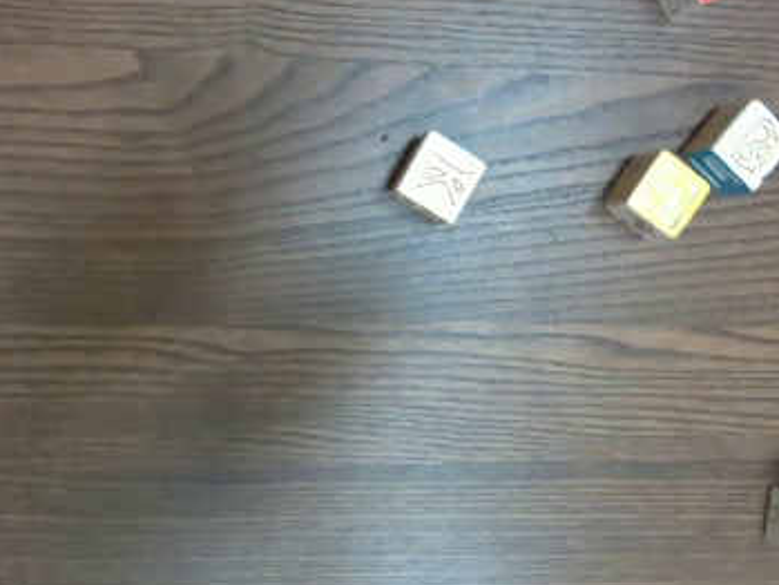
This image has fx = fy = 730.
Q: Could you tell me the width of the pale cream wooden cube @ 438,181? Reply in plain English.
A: Best guess: 3.0 cm.
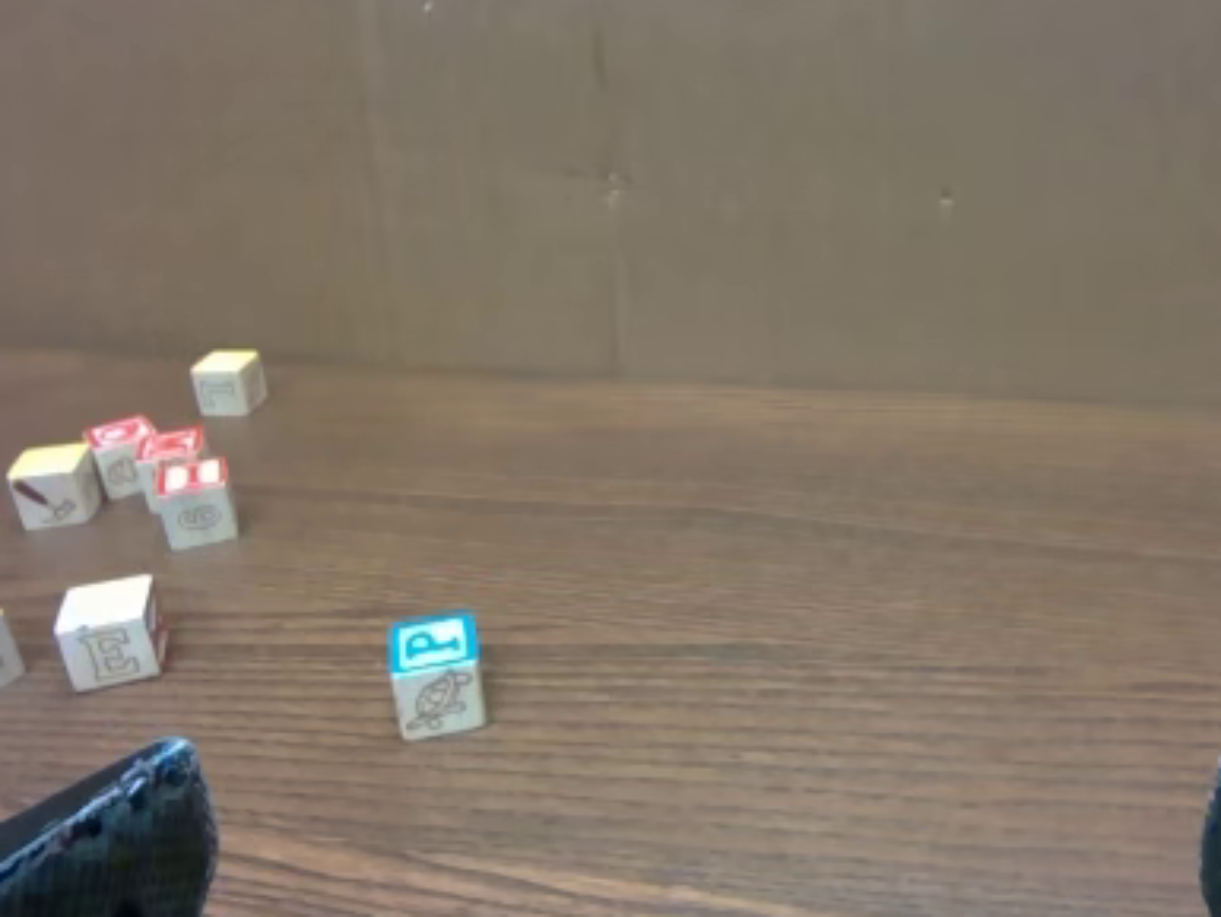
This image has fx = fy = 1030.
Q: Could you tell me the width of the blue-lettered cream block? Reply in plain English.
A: Best guess: 2.8 cm.
